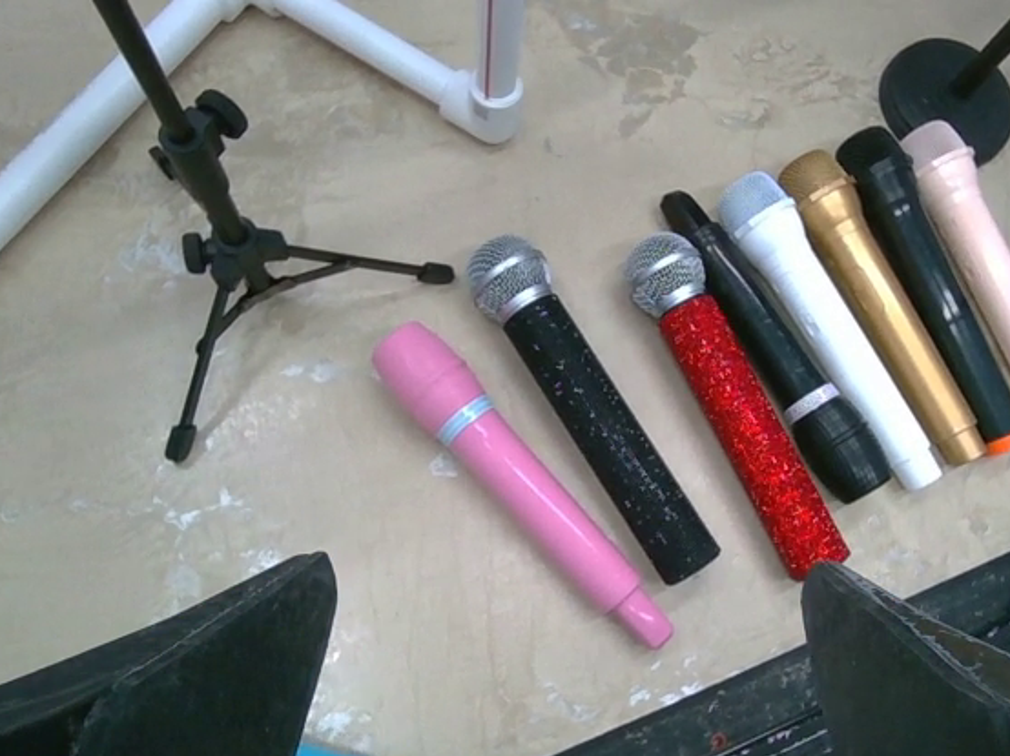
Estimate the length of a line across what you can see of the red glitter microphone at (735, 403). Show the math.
Physical span ≈ 3.8 cm
Edges: (708, 418), (763, 389)
Span in the image = sqrt((763 - 708)^2 + (418 - 389)^2) = 62 px
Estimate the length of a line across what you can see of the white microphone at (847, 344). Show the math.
Physical span ≈ 23.3 cm
Edges: (737, 180), (937, 478)
Span in the image = sqrt((937 - 737)^2 + (478 - 180)^2) = 359 px
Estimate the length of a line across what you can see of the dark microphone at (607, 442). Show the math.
Physical span ≈ 22.9 cm
Edges: (487, 243), (688, 575)
Span in the image = sqrt((688 - 487)^2 + (575 - 243)^2) = 388 px
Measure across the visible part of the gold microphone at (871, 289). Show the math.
Physical span ≈ 23.1 cm
Edges: (802, 157), (963, 462)
Span in the image = sqrt((963 - 802)^2 + (462 - 157)^2) = 345 px
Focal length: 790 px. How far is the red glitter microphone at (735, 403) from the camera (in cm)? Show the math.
Depth = focal length * physical span / span in the image = 790 * 3.8 / 62 = 48.4 cm
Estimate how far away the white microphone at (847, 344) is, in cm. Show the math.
Depth = focal length * physical span / span in the image = 790 * 23.3 / 359 = 51.3 cm
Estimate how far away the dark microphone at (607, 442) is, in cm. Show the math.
Depth = focal length * physical span / span in the image = 790 * 22.9 / 388 = 46.6 cm
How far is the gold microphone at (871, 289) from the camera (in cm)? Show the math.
Depth = focal length * physical span / span in the image = 790 * 23.1 / 345 = 52.9 cm
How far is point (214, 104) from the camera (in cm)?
33.6
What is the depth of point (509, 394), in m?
0.493
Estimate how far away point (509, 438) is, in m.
0.453
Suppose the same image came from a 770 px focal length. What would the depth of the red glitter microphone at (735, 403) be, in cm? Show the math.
Depth = focal length * physical span / span in the image = 770 * 3.8 / 62 = 47.2 cm
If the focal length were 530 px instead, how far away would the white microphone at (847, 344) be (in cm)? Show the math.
Depth = focal length * physical span / span in the image = 530 * 23.3 / 359 = 34.4 cm
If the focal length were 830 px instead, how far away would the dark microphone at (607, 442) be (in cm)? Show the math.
Depth = focal length * physical span / span in the image = 830 * 22.9 / 388 = 49.0 cm
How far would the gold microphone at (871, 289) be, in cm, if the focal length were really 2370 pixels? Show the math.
Depth = focal length * physical span / span in the image = 2370 * 23.1 / 345 = 158.7 cm
